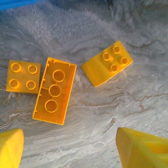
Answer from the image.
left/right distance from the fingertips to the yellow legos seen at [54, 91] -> 1.5 cm left
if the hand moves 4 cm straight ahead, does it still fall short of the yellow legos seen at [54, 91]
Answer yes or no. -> yes
